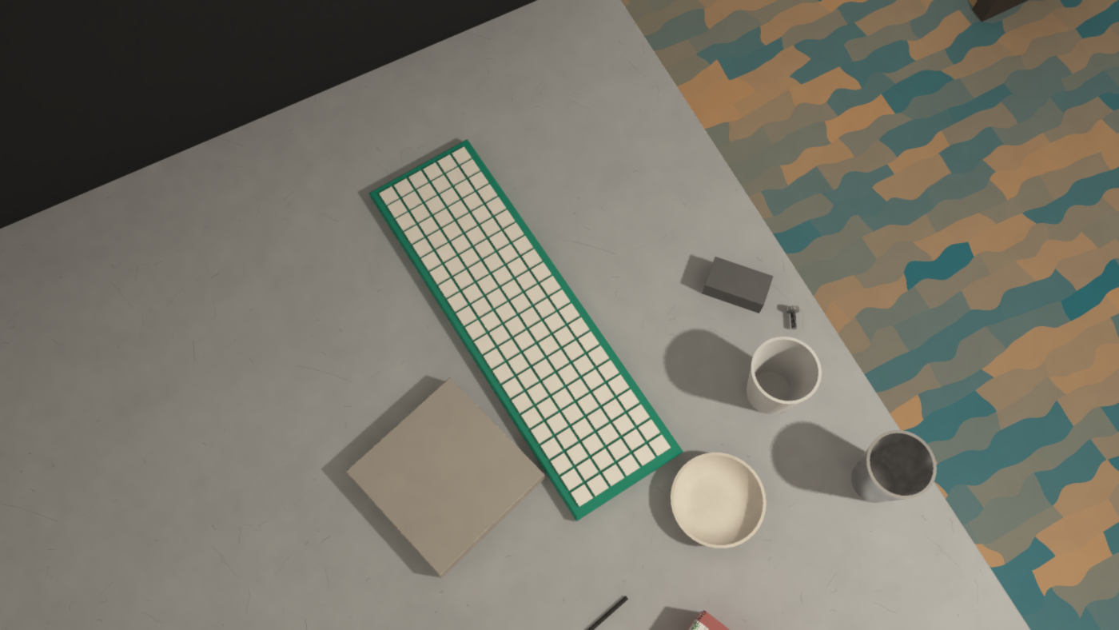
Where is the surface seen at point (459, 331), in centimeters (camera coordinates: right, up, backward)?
(-10.7, -1.8, -102.5)

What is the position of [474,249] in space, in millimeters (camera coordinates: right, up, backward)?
(-94, 73, -1058)

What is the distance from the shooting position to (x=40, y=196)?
42.01 inches

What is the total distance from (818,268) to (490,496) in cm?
107.0

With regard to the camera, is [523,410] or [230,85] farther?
[230,85]

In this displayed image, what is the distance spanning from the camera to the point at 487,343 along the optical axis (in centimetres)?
101.7

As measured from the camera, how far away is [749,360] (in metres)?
1.028

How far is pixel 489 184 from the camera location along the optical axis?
3.550ft

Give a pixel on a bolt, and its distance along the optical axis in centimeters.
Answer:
[793,315], 103.6 centimeters

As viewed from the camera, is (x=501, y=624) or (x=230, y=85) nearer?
(x=501, y=624)

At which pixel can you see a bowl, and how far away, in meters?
[718, 500], 0.973 meters

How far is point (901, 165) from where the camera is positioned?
1.898 metres

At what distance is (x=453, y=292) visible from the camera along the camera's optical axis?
1.037 metres

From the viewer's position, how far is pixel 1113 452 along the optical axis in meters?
1.701

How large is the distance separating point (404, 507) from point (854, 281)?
1149 millimetres

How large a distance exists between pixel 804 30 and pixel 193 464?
1548mm

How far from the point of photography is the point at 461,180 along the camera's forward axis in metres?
1.086

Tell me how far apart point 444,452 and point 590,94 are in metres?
0.463

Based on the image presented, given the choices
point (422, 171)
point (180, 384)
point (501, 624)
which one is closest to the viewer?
point (501, 624)
